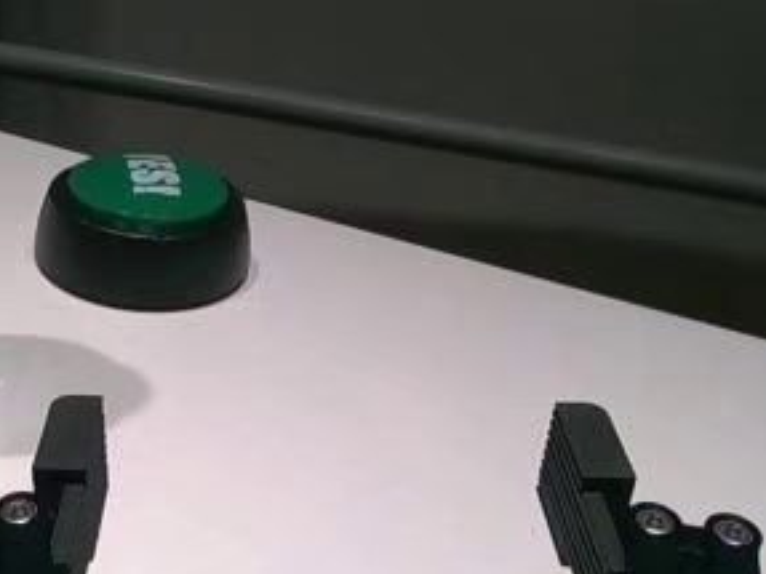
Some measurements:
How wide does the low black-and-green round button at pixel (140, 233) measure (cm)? Approx. 8.1 cm.
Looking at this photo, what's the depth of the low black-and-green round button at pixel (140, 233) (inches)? Approx. 15.5 in.
